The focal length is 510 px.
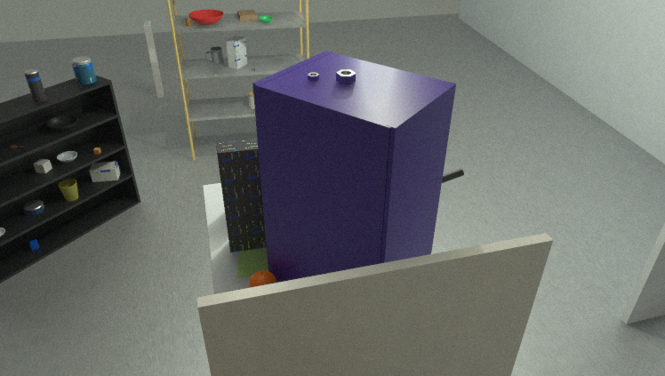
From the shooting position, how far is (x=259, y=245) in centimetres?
133.5

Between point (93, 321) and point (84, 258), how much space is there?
1.438ft

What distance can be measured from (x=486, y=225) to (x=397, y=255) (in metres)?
1.82

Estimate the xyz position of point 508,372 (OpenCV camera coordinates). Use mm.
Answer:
(357, 376, 1040)

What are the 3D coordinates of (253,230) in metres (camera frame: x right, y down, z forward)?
(-0.199, 0.108, 1.305)

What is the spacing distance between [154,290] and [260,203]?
128.4 centimetres

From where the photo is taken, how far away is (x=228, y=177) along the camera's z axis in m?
1.20

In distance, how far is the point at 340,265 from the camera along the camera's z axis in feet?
3.45

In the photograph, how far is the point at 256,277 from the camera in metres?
1.17

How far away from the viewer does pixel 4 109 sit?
7.212ft

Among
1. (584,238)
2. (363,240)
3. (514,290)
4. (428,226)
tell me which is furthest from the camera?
(584,238)

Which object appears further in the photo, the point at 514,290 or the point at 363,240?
the point at 363,240

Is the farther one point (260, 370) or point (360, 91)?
point (360, 91)

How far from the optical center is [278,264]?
1.18 meters

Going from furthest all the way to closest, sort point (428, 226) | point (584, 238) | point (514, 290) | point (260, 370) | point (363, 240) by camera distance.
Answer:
point (584, 238) > point (428, 226) > point (363, 240) > point (514, 290) > point (260, 370)

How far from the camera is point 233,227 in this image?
1285mm

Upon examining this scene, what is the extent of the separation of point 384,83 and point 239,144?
399mm

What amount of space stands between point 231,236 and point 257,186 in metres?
0.16

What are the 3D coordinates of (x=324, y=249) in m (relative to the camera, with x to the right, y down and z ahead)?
(-0.016, 0.126, 1.058)

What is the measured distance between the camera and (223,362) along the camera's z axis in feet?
2.62

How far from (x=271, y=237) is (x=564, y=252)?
1.90 metres

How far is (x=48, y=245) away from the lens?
8.326ft

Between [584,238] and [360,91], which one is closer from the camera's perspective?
[360,91]
